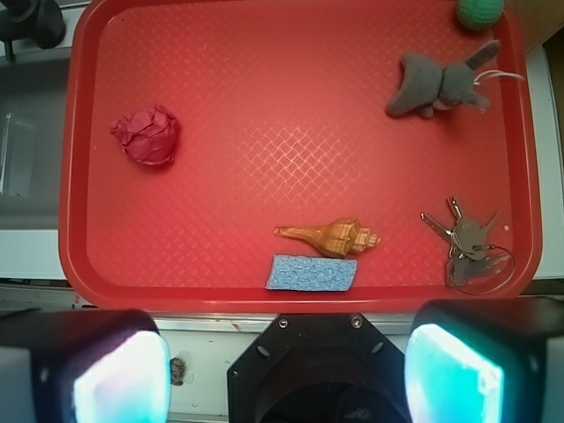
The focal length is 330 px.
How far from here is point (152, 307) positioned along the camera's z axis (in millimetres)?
267

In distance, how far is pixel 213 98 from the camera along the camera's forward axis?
29.9cm

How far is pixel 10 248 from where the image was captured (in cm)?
28.8

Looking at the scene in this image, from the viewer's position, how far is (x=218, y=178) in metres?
0.292

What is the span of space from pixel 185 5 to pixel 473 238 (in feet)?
1.135

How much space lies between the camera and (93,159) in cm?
29.4

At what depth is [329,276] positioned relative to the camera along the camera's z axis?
0.850 feet

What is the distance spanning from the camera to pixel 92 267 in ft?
0.932

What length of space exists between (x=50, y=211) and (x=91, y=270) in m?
0.072

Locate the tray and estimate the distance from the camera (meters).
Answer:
[271,89], 0.300 meters

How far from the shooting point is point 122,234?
0.287 metres

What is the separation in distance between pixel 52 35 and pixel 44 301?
0.258 m

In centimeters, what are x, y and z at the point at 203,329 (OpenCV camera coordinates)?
(-6.8, 10.1, 27.8)

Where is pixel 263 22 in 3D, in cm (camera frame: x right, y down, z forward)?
(-1.7, -18.1, 30.7)

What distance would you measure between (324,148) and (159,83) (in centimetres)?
16.6
